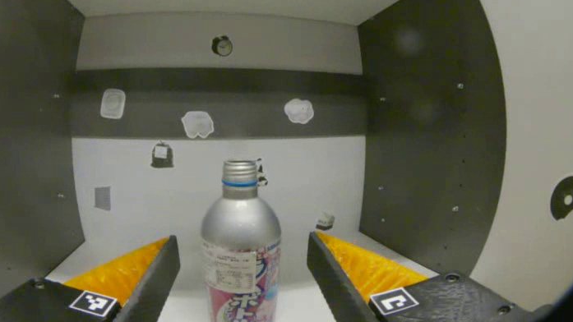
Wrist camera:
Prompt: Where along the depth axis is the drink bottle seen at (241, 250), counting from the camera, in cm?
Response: 16.4

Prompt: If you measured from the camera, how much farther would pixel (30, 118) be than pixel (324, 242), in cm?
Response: 3.6

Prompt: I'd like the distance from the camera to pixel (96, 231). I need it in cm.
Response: 33.2

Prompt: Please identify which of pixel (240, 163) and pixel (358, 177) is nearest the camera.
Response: pixel (240, 163)

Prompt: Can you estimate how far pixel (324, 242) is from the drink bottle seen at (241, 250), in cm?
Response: 5.5

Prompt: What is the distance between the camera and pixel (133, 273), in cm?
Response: 10.3

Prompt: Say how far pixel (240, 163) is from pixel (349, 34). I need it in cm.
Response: 36.7

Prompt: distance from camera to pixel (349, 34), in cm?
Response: 39.9

